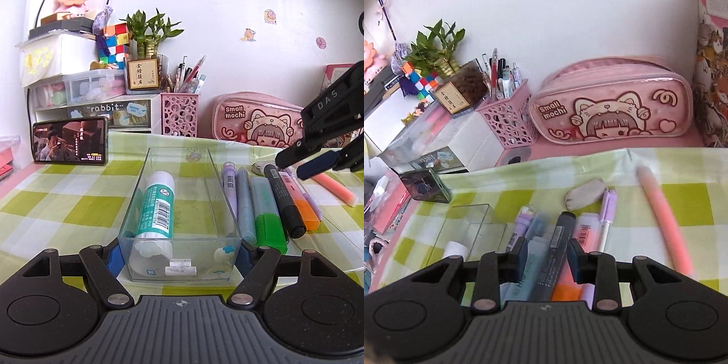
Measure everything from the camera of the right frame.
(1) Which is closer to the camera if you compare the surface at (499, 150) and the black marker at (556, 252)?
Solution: The nearer one is the black marker at (556, 252).
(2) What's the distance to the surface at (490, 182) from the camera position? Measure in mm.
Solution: 315 mm, roughly.
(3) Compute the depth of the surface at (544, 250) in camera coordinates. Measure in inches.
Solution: About 7.6 in.
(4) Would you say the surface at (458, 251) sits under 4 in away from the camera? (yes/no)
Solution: no
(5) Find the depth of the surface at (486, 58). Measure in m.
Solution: 0.281 m.
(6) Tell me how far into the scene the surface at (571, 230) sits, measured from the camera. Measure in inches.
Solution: Estimated at 7.8 in.
